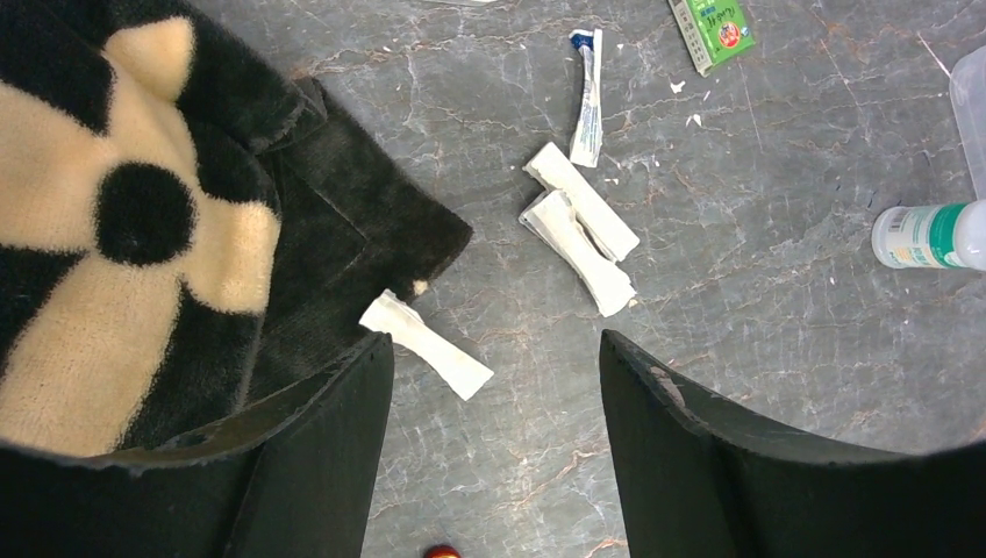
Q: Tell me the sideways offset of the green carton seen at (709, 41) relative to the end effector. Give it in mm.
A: 133 millimetres right.
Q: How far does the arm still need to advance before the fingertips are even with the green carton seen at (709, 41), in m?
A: About 0.229 metres.
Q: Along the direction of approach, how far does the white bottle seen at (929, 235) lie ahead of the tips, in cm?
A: About 15.1 centimetres.
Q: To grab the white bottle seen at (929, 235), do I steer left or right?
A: Right.
